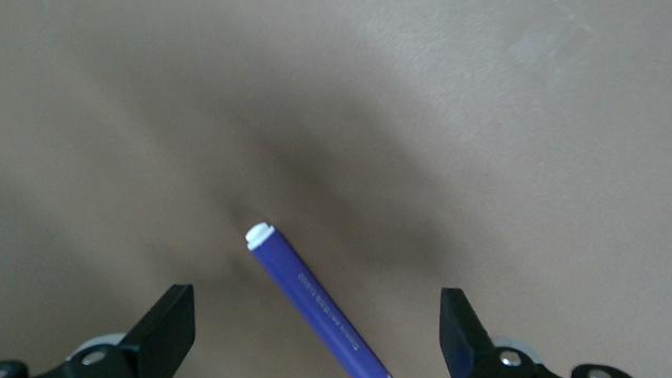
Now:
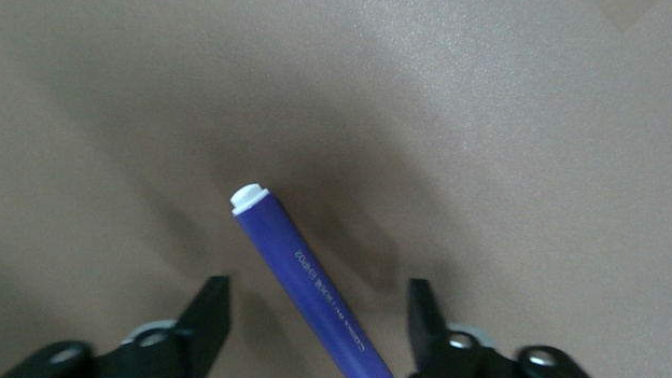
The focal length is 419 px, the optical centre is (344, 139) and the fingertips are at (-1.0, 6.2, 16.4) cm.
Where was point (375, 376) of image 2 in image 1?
[370, 370]
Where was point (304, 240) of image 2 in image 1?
[306, 266]
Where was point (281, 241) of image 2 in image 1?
[286, 268]
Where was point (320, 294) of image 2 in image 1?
[319, 307]
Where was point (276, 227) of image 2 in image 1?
[282, 258]
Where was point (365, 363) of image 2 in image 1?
[361, 360]
